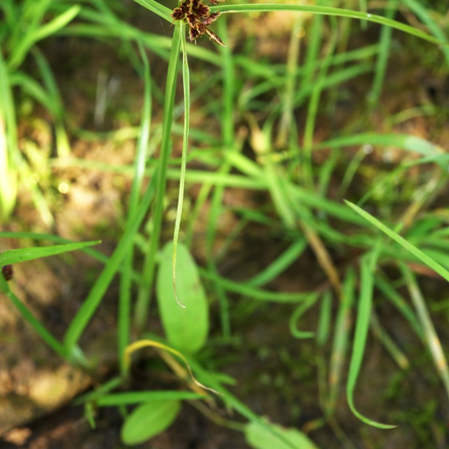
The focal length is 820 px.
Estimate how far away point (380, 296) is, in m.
0.267
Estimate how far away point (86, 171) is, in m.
0.277
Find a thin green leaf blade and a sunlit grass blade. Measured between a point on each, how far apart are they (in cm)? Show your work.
Thin green leaf blade: pixel (362, 340), depth ≈ 21.4 cm
Sunlit grass blade: pixel (133, 207), depth ≈ 21.8 cm
Difference in the image plane ≈ 6.9 cm
Depth difference = 21.8 - 21.4 = 0.4 cm
Straight-line distance = √(difference in the image plane² + depth difference²) = √(6.9² + 0.4²) = 6.9 cm
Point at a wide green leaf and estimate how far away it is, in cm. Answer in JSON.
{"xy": [189, 295], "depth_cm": 22.4}
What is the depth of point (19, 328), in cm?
25.1
